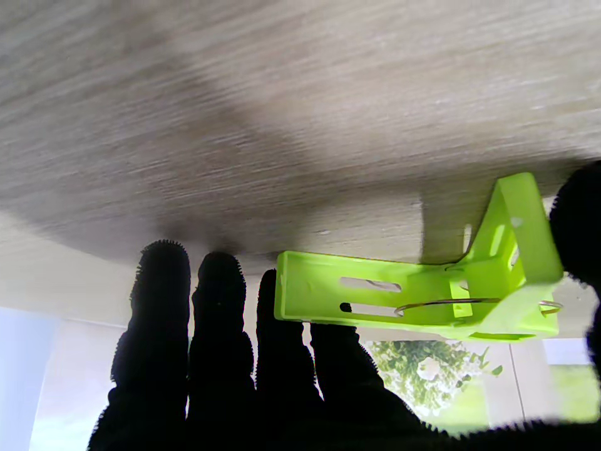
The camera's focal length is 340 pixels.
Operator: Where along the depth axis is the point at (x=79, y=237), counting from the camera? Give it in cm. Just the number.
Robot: 14.0
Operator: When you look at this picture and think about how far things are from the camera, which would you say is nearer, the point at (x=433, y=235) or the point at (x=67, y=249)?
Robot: point at (x=433, y=235)
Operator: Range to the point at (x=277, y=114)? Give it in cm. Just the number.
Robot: 6.8
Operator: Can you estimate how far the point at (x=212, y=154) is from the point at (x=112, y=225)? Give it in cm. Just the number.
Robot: 6.7
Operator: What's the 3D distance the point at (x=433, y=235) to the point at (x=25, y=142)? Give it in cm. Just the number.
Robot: 12.2
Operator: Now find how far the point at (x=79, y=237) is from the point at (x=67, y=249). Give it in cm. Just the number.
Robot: 2.4
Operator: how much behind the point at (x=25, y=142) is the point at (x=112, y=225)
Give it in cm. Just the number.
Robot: 4.6
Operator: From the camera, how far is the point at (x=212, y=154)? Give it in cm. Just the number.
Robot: 8.2
